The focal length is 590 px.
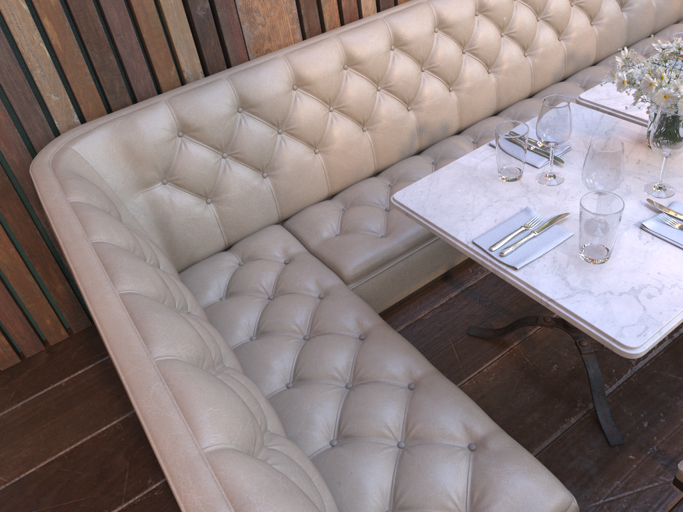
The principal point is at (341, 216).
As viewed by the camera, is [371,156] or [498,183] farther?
[371,156]

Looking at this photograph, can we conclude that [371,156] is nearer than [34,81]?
No

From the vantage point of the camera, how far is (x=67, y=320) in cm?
238

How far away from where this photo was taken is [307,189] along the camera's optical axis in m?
2.35

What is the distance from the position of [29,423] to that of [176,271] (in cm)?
77

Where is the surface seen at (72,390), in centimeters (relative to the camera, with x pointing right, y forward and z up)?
(-100, 220, -65)

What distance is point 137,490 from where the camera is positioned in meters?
1.83

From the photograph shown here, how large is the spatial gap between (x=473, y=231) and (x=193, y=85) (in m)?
1.18

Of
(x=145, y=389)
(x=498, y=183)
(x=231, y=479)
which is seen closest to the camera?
(x=231, y=479)

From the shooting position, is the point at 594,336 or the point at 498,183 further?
the point at 498,183

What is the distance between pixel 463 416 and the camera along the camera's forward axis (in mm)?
1523

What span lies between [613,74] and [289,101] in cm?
114

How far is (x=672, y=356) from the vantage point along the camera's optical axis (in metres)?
1.94

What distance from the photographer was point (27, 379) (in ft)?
7.46

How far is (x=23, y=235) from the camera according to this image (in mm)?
2136

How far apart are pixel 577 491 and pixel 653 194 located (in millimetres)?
841

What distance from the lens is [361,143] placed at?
243 centimetres

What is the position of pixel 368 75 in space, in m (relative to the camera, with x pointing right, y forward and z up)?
(0.11, 2.40, 0.57)

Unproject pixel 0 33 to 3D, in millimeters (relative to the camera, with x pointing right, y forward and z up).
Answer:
(-1057, 1828, 566)

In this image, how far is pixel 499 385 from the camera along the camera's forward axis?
1.94m

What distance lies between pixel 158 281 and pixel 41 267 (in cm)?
108

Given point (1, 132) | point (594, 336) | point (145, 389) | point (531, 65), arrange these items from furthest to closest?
point (531, 65) → point (1, 132) → point (594, 336) → point (145, 389)

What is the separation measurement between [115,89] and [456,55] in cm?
142
